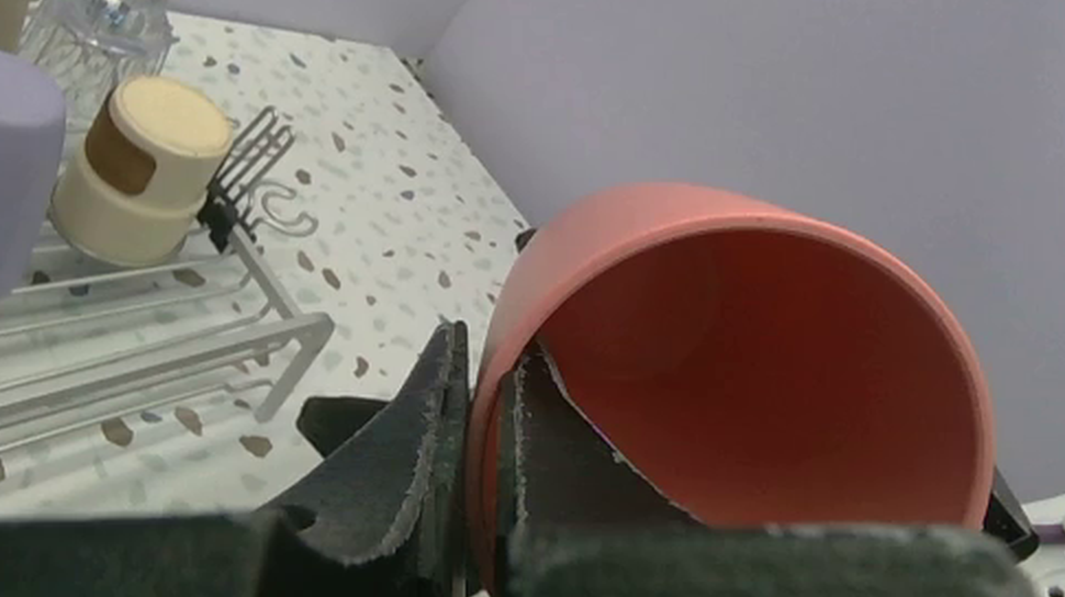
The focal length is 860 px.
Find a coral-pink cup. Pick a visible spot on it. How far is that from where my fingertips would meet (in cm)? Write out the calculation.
Where the fingertips would meet: at (497, 343), depth ≈ 14.8 cm
Coral-pink cup: at (774, 369), depth ≈ 18.4 cm
Ahead = object depth − fingertip depth = 18.4 − 14.8 = 3.6 cm
Right of the fingertips ≈ 5.7 cm
Down from the fingertips ≈ 1.2 cm
Straight-line distance = √(ahead² + right² + down²) = √(3.6² + 5.7² + 1.2²) = 6.8 cm
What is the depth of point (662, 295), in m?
0.209
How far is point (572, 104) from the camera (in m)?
0.929
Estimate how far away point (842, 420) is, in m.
0.161
